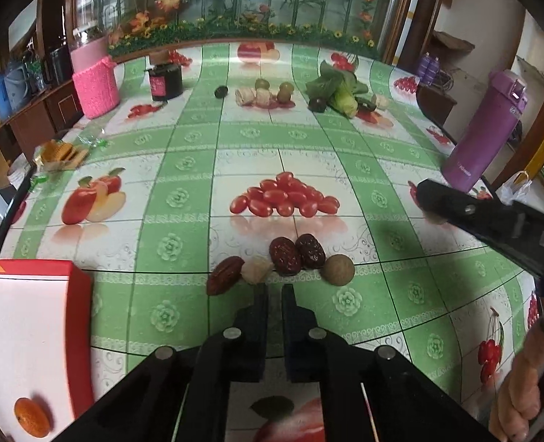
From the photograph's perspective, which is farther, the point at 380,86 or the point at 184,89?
the point at 380,86

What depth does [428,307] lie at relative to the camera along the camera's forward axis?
0.473ft

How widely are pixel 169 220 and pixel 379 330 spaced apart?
0.593ft

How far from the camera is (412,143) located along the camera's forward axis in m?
0.310

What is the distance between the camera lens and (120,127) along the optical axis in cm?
25.3

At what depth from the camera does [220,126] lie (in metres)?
0.258

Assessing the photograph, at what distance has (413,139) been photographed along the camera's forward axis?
1.062 feet

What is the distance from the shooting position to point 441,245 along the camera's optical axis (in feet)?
0.611

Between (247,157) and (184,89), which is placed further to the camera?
(184,89)

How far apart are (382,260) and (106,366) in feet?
0.735

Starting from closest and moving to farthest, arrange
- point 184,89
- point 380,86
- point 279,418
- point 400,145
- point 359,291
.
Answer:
point 279,418, point 359,291, point 400,145, point 184,89, point 380,86

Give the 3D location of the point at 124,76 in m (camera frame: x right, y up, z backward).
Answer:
(-0.339, 0.340, -0.354)

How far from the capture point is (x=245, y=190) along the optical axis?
19.4 centimetres

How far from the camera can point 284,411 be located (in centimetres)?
9.6

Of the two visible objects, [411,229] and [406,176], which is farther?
[406,176]

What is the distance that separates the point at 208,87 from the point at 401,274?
409mm

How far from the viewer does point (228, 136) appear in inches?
9.63

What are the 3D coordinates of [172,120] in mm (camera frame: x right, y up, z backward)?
(-135, 138, -263)

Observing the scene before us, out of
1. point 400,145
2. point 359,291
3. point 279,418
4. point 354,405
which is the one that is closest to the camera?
point 354,405

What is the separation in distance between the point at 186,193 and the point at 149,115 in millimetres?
190

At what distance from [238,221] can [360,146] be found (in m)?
0.197

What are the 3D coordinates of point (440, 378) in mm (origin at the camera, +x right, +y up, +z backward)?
(134, -123, -105)

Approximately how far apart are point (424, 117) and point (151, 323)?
64.4 cm
